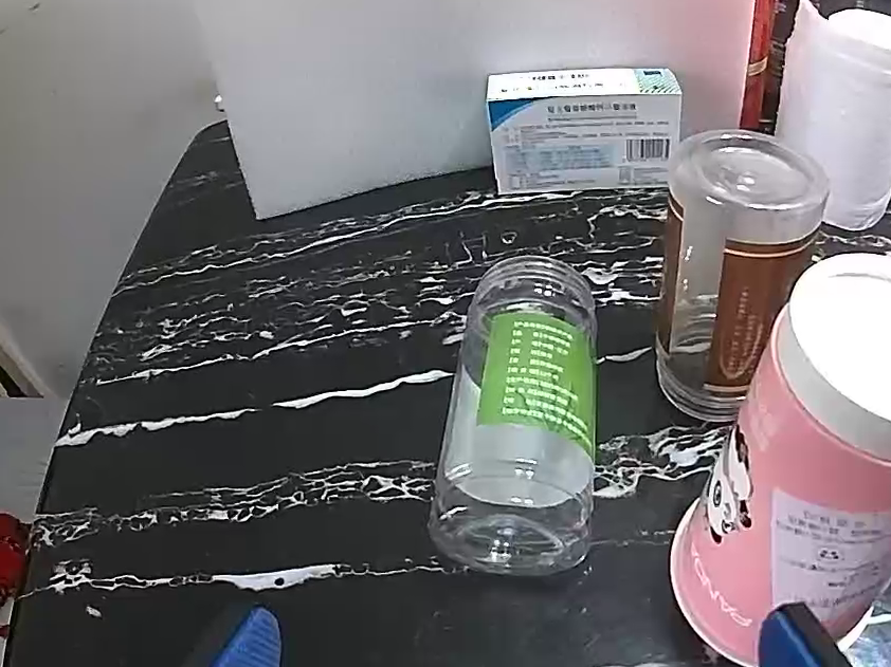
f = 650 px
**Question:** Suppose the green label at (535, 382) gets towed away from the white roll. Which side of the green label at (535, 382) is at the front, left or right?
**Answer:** left

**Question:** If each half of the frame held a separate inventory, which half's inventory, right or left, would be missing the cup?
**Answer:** left

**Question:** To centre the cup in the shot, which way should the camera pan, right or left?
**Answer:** right

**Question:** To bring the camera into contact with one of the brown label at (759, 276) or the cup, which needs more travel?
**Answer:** the brown label

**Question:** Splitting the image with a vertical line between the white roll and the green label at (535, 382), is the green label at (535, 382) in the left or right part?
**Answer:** left

